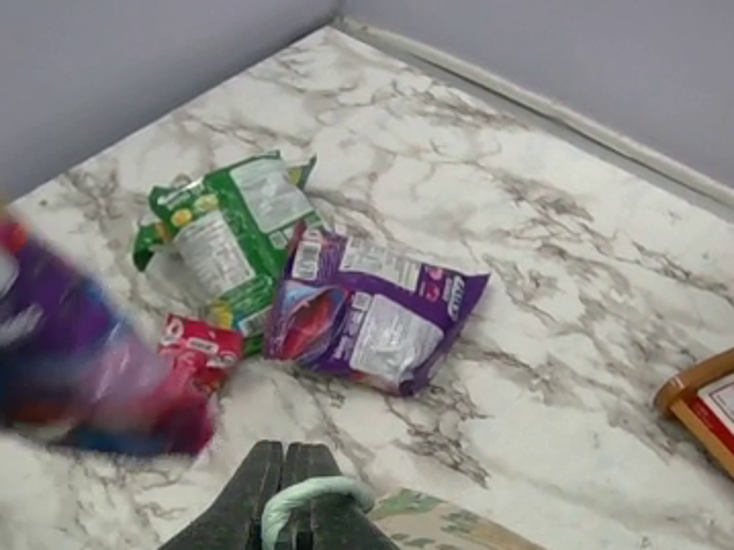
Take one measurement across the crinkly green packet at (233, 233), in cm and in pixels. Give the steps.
Actual span ~ 11.7 cm
Edge pixels: (151, 196), (284, 257)
Span in the image = sqrt((284 - 151)**2 + (257 - 196)**2) = 146 px
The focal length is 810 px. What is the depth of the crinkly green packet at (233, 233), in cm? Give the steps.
Distance = focal length * actual span / span in the image = 810 * 11.7 / 146 = 64.9 cm
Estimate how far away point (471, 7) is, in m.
0.82
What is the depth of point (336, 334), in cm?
57.7
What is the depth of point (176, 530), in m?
0.55
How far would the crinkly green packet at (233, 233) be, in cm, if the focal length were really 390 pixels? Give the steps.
Distance = focal length * actual span / span in the image = 390 * 11.7 / 146 = 31.3 cm
